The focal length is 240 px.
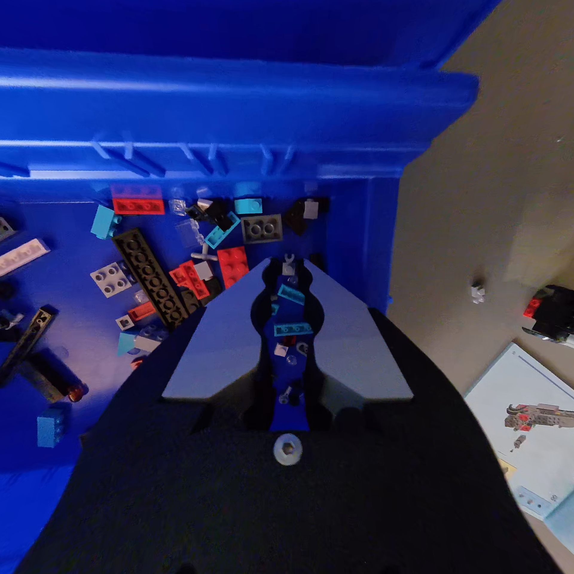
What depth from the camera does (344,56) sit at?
0.290ft

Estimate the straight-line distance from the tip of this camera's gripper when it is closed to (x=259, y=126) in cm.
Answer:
9.4

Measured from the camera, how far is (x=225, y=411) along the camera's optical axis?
6.0 centimetres

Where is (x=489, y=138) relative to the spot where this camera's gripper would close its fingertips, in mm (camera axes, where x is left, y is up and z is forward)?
(-132, 80, 5)

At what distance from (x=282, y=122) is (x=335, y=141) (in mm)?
20

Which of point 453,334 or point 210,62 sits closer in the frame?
point 210,62

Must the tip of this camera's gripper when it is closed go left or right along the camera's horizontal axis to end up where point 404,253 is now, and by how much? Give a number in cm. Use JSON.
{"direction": "right", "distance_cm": 8.2}

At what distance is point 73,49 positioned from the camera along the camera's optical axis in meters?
0.080

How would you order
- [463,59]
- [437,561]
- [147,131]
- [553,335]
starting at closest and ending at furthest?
[437,561]
[147,131]
[463,59]
[553,335]

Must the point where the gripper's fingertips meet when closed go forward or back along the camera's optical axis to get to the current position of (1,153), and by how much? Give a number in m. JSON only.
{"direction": "back", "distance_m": 0.082}

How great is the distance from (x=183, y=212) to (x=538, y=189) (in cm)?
24.0

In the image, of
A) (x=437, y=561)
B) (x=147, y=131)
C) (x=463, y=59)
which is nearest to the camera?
(x=437, y=561)

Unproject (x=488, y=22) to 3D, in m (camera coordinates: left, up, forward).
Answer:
(-0.117, 0.154, 0.141)

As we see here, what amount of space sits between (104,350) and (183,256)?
8.2 centimetres

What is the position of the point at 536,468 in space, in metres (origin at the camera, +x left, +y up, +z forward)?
(-0.247, -0.179, 0.238)

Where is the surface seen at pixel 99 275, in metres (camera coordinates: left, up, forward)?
(0.107, 0.006, 0.137)

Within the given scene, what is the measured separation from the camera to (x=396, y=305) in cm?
17.9

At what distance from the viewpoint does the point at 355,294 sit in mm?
126

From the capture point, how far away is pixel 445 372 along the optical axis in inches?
7.85

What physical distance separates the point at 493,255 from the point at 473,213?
37 mm

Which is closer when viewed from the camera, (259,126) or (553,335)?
(259,126)

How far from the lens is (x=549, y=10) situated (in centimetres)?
14.2

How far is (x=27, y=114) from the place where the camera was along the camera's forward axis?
5.3 cm

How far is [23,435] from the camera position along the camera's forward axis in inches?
6.50

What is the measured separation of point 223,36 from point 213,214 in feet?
0.240

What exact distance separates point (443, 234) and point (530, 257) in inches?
2.99

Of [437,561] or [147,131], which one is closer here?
[437,561]
